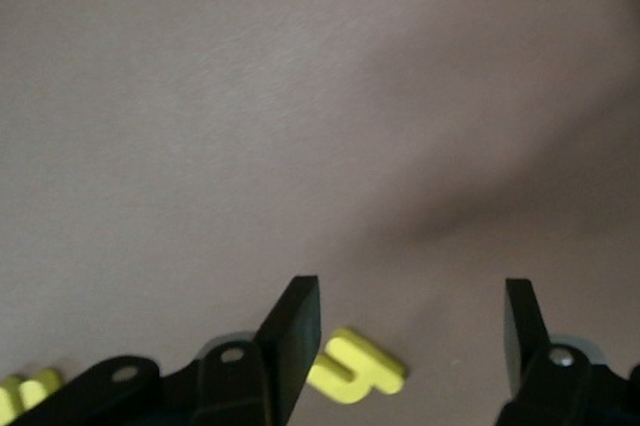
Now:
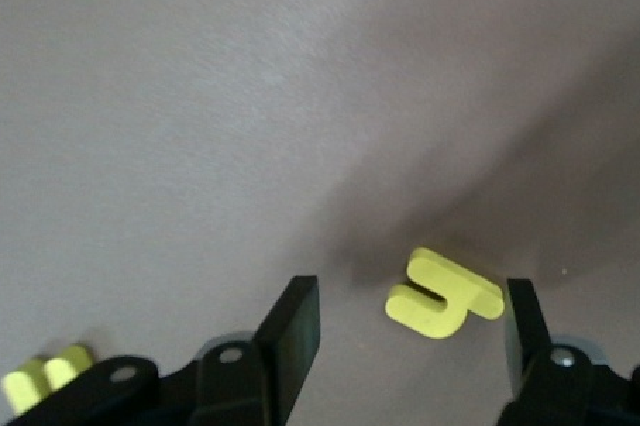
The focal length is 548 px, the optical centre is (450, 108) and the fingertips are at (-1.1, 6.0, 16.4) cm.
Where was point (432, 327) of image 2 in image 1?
[341, 394]
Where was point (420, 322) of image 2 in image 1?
[333, 389]
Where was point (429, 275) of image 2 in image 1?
[343, 352]
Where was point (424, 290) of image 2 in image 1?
[338, 363]
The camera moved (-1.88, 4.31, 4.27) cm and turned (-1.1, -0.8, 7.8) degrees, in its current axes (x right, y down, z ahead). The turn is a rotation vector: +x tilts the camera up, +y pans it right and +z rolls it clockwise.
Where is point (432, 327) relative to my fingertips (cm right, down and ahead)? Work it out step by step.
Same point in image 1: (341, 394)
Lens distortion: small
With the camera's turn undone = (341, 394) rotated by (1.1, 0.8, -7.8) degrees = (389, 392)
Disparity in y = 392 − 327 = 65 px
Pixels from centre = 392 − 108 = 284 px
Depth = (focal length × move down − pixels from centre × move ahead) ÷ disparity = (548 × 4.31 − 284 × 4.27) ÷ 65 = (2361.88 − 1212.68) ÷ 65 = 1149.2 ÷ 65 = 17.7 cm
Right of the camera = (x − centre x) × depth ÷ focal length = (432 − 450) × 17.7 ÷ 548 = -0.6 cm
Down from the camera = (y − centre y) × depth ÷ focal length = (327 − 108) × 17.7 ÷ 548 = 7.1 cm
From the fingertips = (right, down, depth) − fingertips = (-0.6, 7.1, 17.7) − (-1.1, 6.0, 16.4) = (0.5, 1.1, 1.3) cm
Between the fingers? maybe
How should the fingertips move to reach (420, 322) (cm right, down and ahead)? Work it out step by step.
Same point in image 1: (333, 389)
Lens distortion: small
With the camera's turn undone = (333, 389) rotated by (1.1, 0.8, -7.8) degrees = (380, 388)
Disparity in y = 388 − 322 = 66 px
Pixels from centre = 388 − 108 = 280 px
Depth = (focal length × move down − pixels from centre × move ahead) ÷ disparity = (548 × 4.31 − 280 × 4.27) ÷ 66 = (2361.88 − 1195.6) ÷ 66 = 1166.28 ÷ 66 = 17.7 cm
Right of the camera = (x − centre x) × depth ÷ focal length = (420 − 450) × 17.7 ÷ 548 = -1.0 cm
Down from the camera = (y − centre y) × depth ÷ focal length = (322 − 108) × 17.7 ÷ 548 = 6.9 cm
From the fingertips = (right, down, depth) − fingertips = (-1.0, 6.9, 17.7) − (-1.1, 6.0, 16.4) = (0.1, 0.9, 1.3) cm
Between the fingers? maybe
